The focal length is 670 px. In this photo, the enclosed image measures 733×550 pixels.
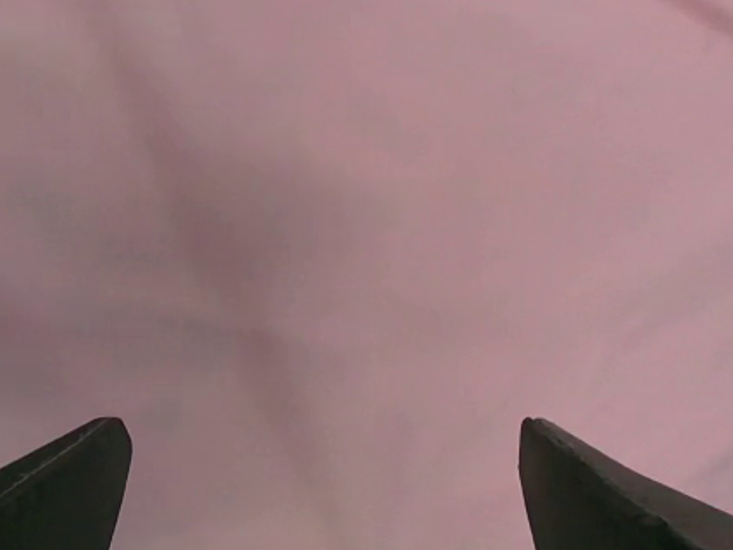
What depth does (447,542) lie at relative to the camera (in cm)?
26.8

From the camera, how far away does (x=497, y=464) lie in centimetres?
26.7

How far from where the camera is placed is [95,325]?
7.40 inches

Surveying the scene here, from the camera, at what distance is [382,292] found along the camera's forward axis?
22.3 centimetres

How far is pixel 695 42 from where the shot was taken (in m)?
0.249

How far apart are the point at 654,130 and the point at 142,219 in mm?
185

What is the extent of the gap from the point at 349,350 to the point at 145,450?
7.2cm

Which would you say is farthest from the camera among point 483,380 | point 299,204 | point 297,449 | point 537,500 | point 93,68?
point 483,380

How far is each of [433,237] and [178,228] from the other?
8.3 cm

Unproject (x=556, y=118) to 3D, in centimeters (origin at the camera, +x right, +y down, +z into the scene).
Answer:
(6.4, -5.3, 23.3)

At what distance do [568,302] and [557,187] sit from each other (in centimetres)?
4.6

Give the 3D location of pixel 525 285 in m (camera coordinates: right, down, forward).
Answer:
(0.058, 0.004, 0.247)

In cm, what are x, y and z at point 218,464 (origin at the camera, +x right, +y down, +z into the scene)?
(-4.9, 6.2, 21.6)

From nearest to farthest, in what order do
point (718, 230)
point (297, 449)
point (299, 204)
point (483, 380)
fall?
point (299, 204) < point (297, 449) < point (483, 380) < point (718, 230)

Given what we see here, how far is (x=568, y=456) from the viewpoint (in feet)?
0.377

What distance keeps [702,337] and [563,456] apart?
213 millimetres

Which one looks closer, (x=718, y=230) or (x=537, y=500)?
(x=537, y=500)

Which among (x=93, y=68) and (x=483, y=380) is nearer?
(x=93, y=68)

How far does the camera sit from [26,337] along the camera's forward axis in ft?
0.594

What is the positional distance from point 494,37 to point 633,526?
167 mm

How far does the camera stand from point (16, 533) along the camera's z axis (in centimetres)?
9.5

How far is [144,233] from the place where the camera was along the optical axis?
0.187m
